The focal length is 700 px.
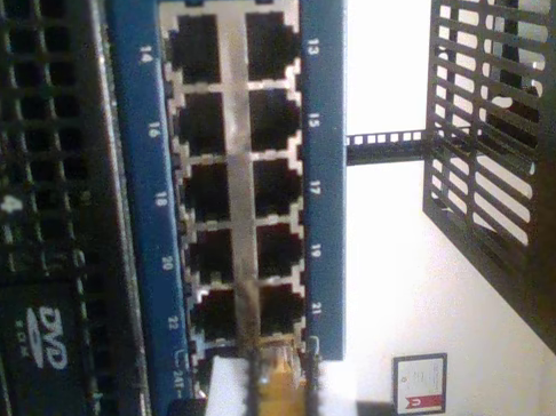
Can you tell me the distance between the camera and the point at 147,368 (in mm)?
153

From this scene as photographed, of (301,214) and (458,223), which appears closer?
(301,214)

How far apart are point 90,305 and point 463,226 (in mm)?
433

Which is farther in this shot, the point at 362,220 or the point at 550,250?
the point at 362,220

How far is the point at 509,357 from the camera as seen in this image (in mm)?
3814

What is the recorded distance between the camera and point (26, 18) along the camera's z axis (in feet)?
0.384

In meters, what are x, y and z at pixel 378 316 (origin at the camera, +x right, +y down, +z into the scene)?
(0.520, 0.562, 3.604)

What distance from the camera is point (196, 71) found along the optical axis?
0.136m

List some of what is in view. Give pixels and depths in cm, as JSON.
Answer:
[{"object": "blue switch", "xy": [323, 178], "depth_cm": 14.5}]

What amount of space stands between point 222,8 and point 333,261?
0.057 metres

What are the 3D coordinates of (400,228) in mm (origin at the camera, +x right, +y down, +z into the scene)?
(581, 95, 3280)

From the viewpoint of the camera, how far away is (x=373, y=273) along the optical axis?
3479 mm

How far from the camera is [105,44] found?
123 mm

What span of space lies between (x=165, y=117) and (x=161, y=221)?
0.070 ft

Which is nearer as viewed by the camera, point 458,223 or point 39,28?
point 39,28

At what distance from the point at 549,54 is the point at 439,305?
3.412 metres

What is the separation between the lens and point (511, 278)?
444 millimetres

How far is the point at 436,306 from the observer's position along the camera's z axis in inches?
143.88
